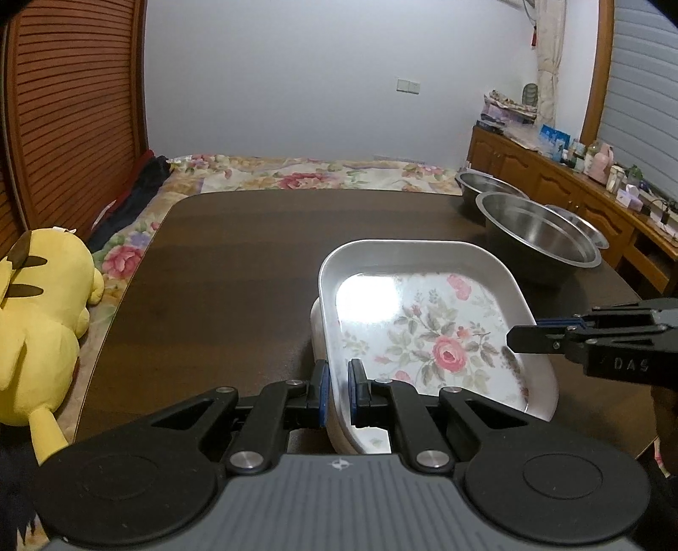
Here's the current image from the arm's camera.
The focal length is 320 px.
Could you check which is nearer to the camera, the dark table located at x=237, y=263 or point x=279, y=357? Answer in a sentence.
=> Between the dark table located at x=237, y=263 and point x=279, y=357, the one more in the foreground is point x=279, y=357.
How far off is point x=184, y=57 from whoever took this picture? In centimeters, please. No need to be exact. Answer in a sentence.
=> The image puts point x=184, y=57 at a depth of 139cm.
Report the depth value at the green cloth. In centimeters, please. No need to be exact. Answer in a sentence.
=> This photo doesn't show any green cloth.
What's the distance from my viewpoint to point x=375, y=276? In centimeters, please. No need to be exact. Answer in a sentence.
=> Measured from the camera, point x=375, y=276 is 23cm away.
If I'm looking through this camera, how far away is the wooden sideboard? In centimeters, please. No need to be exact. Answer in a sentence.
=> Relative to the camera, the wooden sideboard sits at a depth of 128cm.
